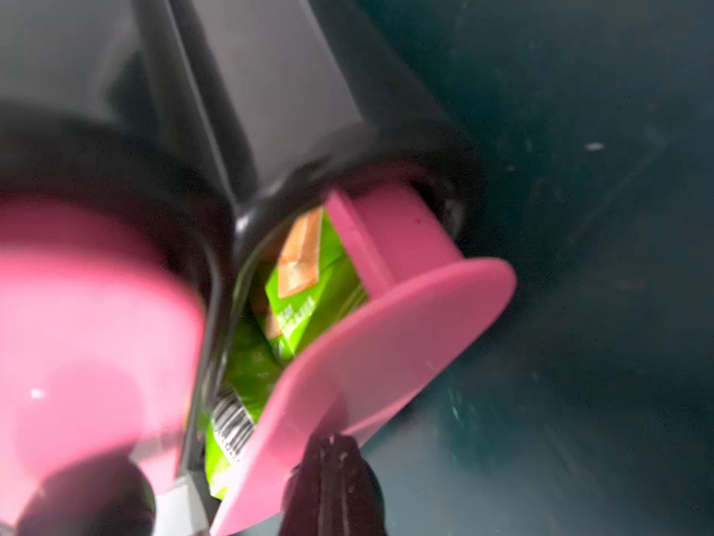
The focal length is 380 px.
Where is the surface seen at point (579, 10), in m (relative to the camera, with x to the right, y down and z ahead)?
(0.042, -0.046, 0.075)

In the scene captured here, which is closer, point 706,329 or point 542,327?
point 706,329

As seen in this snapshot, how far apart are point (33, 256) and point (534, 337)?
9.6cm

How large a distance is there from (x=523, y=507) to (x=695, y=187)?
76mm

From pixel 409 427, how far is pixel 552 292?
0.068 m

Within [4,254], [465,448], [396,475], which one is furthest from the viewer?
[396,475]

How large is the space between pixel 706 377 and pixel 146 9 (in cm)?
11.5

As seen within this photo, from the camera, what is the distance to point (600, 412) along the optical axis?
0.272 ft

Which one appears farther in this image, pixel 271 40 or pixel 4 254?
pixel 271 40

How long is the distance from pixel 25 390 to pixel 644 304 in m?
0.110

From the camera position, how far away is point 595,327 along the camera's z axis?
0.266 feet

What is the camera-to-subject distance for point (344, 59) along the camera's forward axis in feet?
0.238

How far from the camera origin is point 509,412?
10.0 cm

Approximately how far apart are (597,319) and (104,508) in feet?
0.384

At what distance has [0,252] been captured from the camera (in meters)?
0.043

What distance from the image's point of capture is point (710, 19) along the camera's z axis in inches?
2.43

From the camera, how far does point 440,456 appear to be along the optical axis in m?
0.122

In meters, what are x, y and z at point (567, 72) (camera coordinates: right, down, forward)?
(0.041, -0.036, 0.078)

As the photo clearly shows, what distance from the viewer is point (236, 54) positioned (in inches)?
2.62

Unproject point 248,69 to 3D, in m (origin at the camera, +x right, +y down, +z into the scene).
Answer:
(-0.020, -0.034, 0.066)

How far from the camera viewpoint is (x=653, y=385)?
0.075 m

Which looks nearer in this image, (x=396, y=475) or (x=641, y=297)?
(x=641, y=297)

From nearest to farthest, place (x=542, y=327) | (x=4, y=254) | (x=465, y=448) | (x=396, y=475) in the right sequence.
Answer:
(x=4, y=254) < (x=542, y=327) < (x=465, y=448) < (x=396, y=475)
